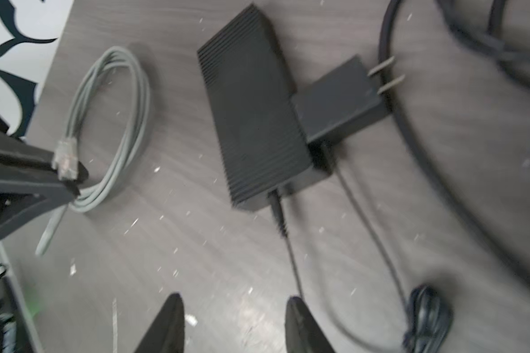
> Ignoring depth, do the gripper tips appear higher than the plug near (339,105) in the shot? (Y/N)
N.
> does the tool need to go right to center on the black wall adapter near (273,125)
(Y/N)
Y.
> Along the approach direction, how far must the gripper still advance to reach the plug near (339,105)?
4.3 inches.
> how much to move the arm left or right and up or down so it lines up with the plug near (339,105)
Right 2.5 inches and up 0.9 inches.
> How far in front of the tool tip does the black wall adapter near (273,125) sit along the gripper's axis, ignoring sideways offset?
5.0 inches.
